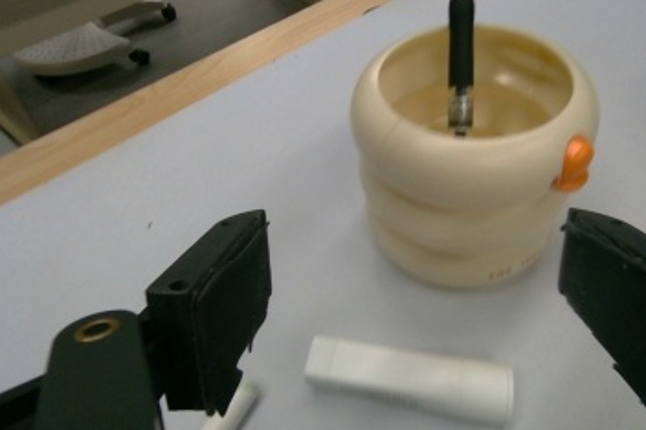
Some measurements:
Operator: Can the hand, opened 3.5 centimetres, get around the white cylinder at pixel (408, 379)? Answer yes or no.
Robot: Yes
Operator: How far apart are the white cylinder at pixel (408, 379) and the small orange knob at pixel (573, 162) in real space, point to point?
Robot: 10.8 centimetres
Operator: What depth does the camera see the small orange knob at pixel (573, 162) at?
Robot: 14.2 centimetres
